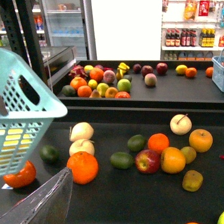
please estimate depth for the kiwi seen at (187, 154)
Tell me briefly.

The distance from the camera to the kiwi seen at (187, 154) is 74.5 centimeters.

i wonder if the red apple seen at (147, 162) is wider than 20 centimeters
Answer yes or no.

No.

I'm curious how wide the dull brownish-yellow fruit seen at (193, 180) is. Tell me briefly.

The dull brownish-yellow fruit seen at (193, 180) measures 5.6 centimeters across.

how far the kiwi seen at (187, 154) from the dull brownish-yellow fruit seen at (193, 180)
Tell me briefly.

The kiwi seen at (187, 154) and the dull brownish-yellow fruit seen at (193, 180) are 12.9 centimeters apart.

